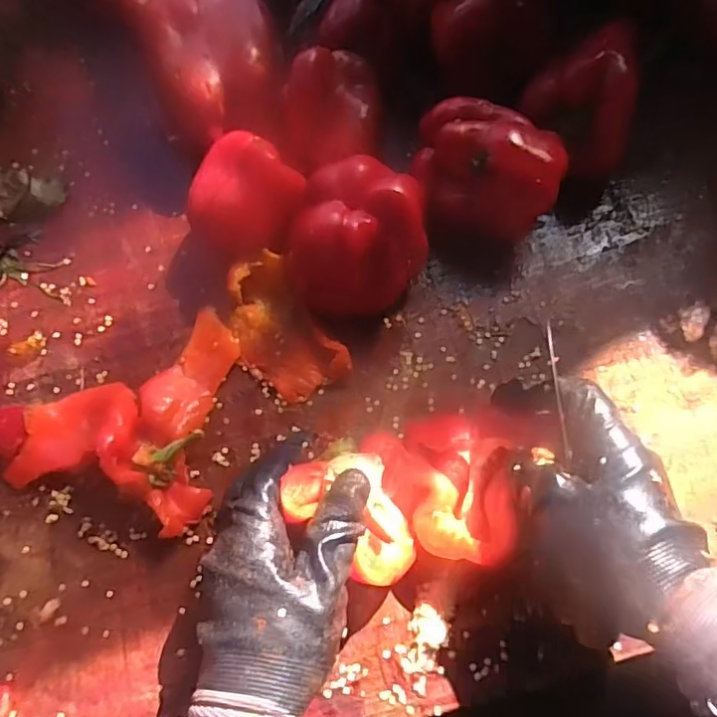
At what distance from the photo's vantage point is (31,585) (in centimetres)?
35.5

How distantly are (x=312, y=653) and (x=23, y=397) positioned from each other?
0.931 ft

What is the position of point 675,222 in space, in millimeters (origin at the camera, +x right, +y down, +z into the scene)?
(243, -104, 427)

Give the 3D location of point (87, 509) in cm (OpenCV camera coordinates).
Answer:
(-18.0, 10.0, 37.2)

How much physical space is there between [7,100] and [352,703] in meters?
0.544

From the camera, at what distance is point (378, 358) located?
1.303 feet

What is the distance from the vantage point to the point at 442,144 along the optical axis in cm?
39.2

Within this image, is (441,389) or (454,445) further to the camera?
(441,389)

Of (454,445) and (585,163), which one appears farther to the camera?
(585,163)

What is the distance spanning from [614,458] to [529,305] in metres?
0.159

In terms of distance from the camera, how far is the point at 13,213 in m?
0.462

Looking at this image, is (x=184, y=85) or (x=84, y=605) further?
(x=184, y=85)

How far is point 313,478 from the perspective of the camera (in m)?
0.306

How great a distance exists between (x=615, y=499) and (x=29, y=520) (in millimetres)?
358

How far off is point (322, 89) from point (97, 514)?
1.067 ft

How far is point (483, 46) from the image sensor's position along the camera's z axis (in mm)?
433

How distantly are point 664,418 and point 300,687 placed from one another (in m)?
0.282

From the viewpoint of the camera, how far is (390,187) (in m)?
0.353

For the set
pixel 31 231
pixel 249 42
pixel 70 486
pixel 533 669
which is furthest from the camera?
pixel 31 231

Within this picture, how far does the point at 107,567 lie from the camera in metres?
0.355

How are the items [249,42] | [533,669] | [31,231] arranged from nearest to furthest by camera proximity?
1. [533,669]
2. [249,42]
3. [31,231]

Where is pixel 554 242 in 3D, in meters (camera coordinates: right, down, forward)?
(0.149, -0.088, 0.424)

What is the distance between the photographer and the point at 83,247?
0.449m
